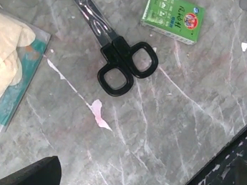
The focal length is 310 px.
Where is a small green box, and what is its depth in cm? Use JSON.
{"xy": [170, 16], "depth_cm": 29.0}
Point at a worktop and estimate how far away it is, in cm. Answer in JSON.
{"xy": [178, 121], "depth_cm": 33.0}
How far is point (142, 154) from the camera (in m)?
0.322
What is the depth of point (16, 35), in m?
0.261
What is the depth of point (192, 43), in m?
0.308
